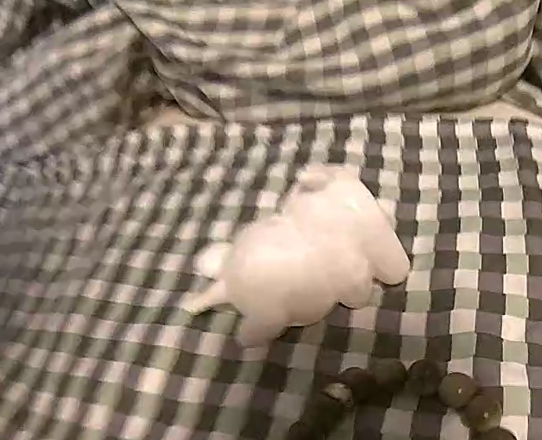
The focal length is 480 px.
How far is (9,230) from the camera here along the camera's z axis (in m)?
0.306

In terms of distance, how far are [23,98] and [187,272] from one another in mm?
227

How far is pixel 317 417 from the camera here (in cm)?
14.7

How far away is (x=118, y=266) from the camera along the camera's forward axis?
0.234 meters

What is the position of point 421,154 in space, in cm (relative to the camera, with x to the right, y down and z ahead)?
(7.4, -3.5, 23.4)

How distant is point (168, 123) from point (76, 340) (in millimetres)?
185

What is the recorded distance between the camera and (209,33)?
285 mm

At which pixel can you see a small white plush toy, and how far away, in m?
(309, 271), 0.161 m

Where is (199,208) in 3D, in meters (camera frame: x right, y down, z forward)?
(-0.037, -0.007, 0.247)

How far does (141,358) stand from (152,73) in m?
0.224

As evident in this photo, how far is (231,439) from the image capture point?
148 millimetres

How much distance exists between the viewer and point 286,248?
165 millimetres

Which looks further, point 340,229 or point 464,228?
point 464,228

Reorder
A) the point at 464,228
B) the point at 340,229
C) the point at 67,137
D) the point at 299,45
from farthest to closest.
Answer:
the point at 67,137
the point at 299,45
the point at 464,228
the point at 340,229

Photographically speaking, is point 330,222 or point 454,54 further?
point 454,54

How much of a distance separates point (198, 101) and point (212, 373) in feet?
0.666

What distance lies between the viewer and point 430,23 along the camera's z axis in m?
0.238

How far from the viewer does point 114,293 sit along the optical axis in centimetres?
22.0
